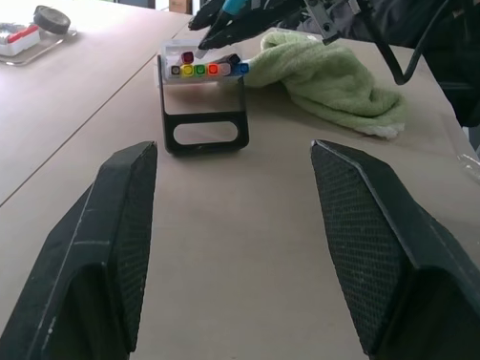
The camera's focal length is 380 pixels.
### How wide is the green towel from the gripper's point of view? (Unit: millimetres) Return JSON.
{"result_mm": 77}

### From where this photo was taken, how far away is the pen holder? (Unit: millimetres) Return JSON.
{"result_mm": 411}

### Sanity check: how long is the green towel really? (Unit: millimetres) Return JSON.
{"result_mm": 162}

### What's the camera depth reading for the green towel? (Unit: millimetres) Return JSON.
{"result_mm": 396}

